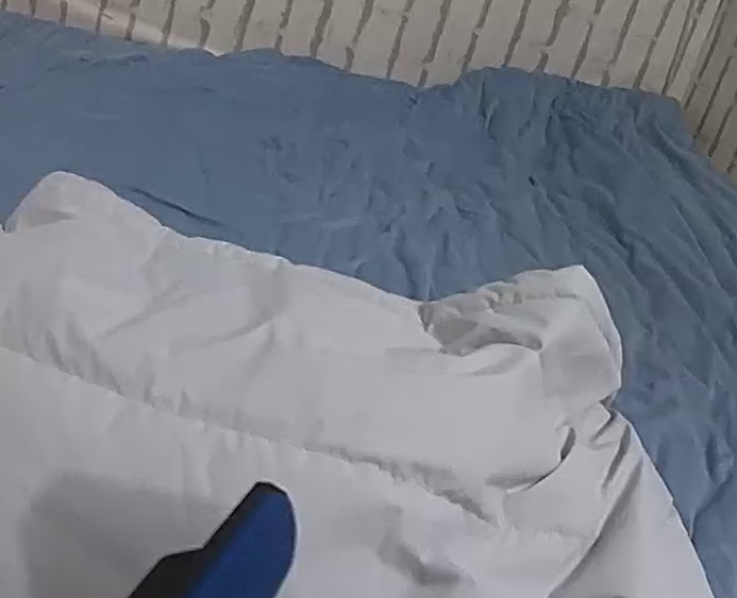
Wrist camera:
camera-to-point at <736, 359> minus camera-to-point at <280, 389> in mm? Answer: Something like 377 millimeters.
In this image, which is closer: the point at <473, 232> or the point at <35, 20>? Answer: The point at <473, 232> is nearer.
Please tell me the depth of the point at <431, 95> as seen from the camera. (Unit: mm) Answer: Somewhere near 1186 millimeters.
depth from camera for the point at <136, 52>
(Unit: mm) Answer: Around 1079 millimeters.
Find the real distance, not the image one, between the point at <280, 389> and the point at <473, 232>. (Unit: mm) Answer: Straight line: 554 millimeters.
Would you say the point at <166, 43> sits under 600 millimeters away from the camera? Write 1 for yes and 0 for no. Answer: 0
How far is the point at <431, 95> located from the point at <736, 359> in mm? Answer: Close to 762 millimeters.
